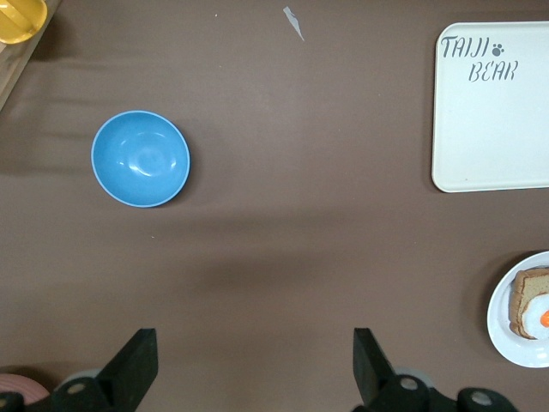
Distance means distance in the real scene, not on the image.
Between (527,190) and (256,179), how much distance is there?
18.47 inches

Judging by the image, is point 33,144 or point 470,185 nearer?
point 33,144

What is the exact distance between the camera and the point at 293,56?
1.648ft

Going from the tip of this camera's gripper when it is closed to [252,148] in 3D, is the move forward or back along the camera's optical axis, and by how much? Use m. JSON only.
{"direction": "forward", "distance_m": 0.357}

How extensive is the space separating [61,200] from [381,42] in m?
0.552

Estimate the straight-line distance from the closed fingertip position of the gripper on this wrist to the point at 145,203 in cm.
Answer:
37.2

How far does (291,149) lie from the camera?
0.526 m

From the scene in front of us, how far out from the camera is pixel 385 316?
591mm

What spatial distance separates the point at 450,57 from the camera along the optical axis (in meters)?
0.519

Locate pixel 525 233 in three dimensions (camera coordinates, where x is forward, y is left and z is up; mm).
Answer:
(583, -440, -41)

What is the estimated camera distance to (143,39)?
48.2cm

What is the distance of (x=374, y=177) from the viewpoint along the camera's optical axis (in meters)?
0.545

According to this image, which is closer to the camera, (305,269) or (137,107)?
(137,107)

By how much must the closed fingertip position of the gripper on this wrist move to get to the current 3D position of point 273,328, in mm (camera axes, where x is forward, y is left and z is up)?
(413, -3, -144)

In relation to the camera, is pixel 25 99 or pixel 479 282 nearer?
pixel 25 99

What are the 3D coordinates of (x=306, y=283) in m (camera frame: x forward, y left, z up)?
(0.568, -0.050, -0.126)

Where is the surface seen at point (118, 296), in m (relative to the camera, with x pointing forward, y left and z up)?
(0.546, 0.262, -0.143)

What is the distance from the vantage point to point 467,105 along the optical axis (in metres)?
0.534

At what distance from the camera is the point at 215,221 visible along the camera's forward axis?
53.7 centimetres

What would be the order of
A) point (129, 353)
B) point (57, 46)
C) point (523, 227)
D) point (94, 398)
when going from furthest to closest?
point (523, 227)
point (57, 46)
point (129, 353)
point (94, 398)

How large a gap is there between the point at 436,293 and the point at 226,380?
0.404 m

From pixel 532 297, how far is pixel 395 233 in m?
0.259

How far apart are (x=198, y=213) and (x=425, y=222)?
1.246 feet

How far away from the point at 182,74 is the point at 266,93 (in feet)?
0.421

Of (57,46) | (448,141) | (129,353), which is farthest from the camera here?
(448,141)

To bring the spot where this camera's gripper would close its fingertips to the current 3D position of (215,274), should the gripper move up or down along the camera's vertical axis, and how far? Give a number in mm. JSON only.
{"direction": "down", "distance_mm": 45}

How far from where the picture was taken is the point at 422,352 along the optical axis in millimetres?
609
